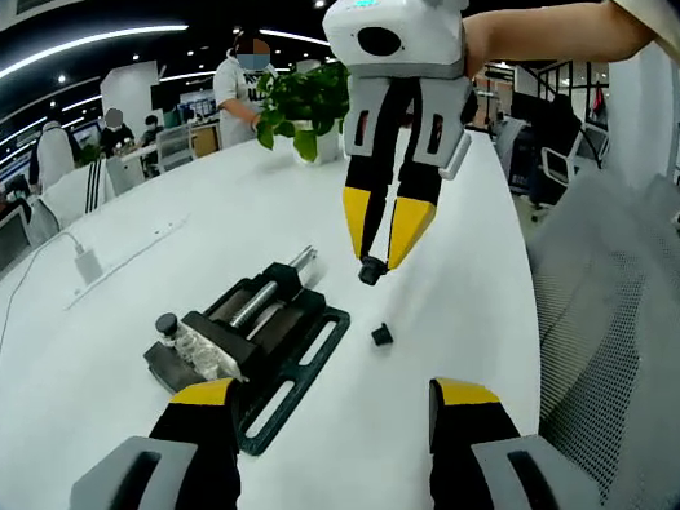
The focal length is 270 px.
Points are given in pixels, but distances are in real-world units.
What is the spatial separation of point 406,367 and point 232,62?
1681 millimetres

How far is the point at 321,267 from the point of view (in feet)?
1.064

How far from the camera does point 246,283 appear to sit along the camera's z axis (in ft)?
0.871

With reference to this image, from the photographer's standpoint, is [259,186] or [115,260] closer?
[115,260]

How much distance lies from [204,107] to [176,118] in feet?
6.777

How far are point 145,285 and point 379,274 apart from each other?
32.2 cm

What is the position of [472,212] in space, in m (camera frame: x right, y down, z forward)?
(0.236, -0.077, 0.444)

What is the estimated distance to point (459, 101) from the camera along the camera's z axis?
13.3cm

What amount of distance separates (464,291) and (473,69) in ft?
0.721

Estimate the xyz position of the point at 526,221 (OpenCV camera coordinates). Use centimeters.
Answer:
(162.2, -30.8, 197.1)

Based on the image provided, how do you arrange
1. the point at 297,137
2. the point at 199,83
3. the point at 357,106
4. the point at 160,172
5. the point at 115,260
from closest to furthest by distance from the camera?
the point at 357,106 < the point at 115,260 < the point at 297,137 < the point at 160,172 < the point at 199,83

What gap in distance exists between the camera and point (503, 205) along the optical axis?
0.473 meters

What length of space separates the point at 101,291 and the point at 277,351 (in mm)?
333

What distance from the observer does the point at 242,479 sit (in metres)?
0.125

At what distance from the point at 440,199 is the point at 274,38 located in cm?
592.0

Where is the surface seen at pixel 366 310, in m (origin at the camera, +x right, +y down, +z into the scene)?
(0.026, 0.054, 0.261)

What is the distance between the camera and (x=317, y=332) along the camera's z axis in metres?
0.236

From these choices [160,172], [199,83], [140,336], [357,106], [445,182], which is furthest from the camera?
[199,83]

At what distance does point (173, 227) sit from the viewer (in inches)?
17.96

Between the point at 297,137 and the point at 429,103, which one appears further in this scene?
the point at 297,137

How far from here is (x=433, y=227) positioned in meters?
0.397

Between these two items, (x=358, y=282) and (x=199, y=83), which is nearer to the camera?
(x=358, y=282)

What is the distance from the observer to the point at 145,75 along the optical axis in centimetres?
337.4
